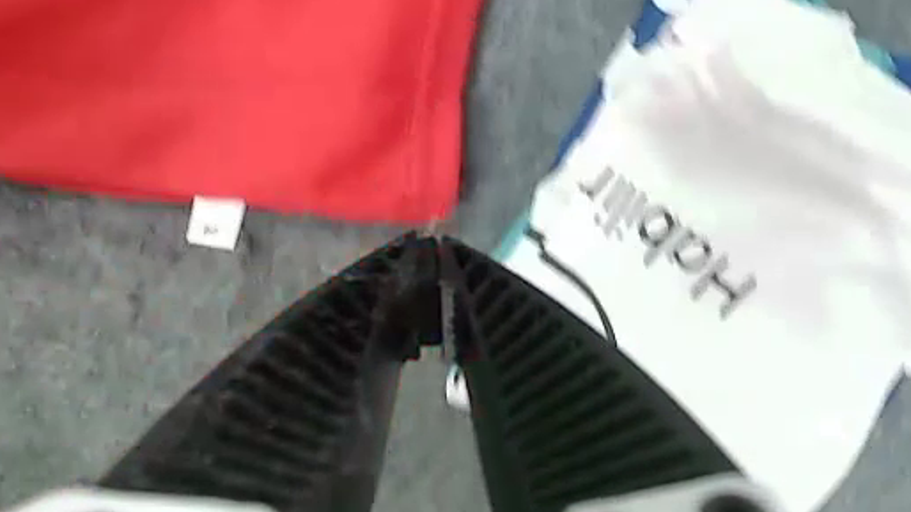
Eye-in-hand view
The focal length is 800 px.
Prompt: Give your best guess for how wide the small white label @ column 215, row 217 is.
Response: 0.6 in

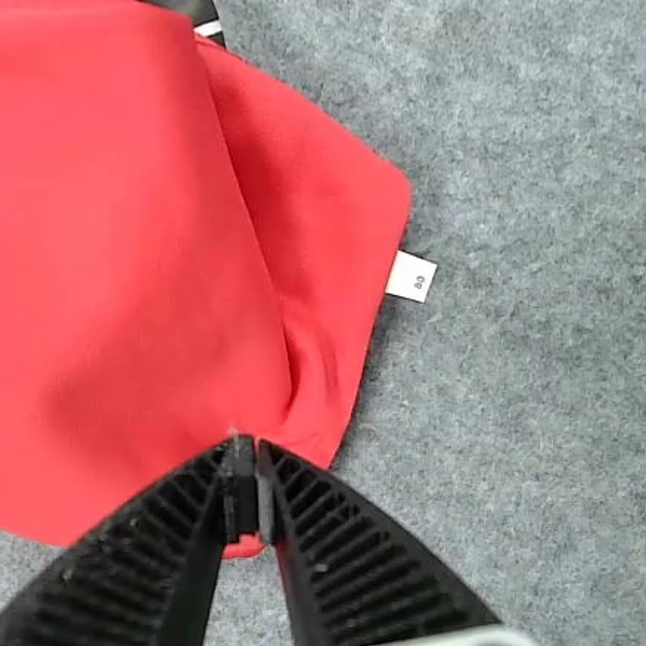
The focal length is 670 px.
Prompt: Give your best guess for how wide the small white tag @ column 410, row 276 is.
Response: 0.6 in

